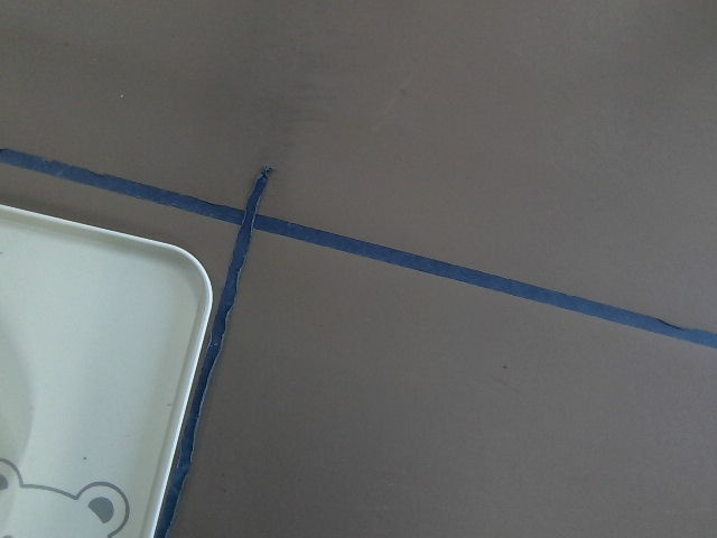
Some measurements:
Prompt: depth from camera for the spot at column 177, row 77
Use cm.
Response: 34.4

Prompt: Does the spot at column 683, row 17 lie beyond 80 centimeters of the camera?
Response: no

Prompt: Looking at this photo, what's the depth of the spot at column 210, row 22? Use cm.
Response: 34.7

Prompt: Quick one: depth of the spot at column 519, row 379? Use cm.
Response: 35.3

